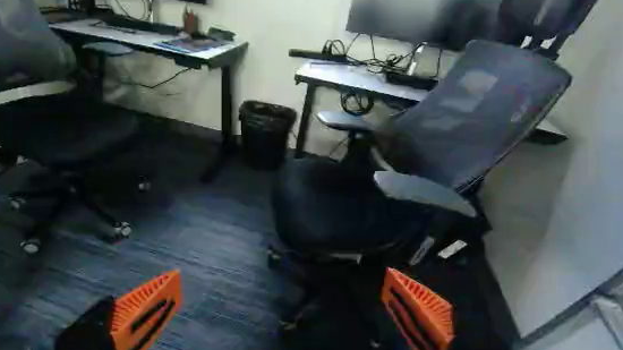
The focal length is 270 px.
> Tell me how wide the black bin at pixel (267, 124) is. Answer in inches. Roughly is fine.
12 inches.
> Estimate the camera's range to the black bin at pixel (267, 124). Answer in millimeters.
1721 millimeters.
